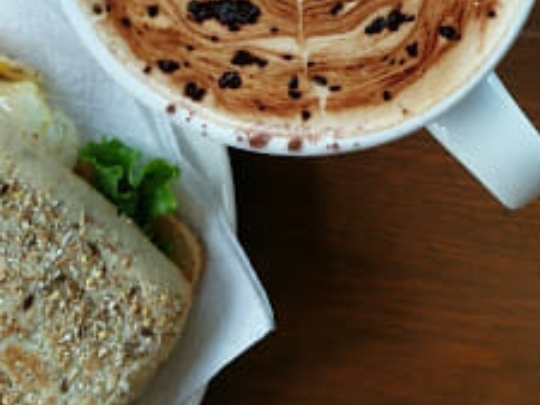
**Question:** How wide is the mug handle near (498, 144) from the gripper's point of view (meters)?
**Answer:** 0.015 meters.

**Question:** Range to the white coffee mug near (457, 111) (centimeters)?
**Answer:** 40.9 centimeters.

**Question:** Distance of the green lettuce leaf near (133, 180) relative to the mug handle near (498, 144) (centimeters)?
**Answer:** 9.5 centimeters.

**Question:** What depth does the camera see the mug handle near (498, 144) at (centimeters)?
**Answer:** 41.0 centimeters.

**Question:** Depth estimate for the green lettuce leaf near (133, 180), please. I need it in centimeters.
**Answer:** 46.8 centimeters.

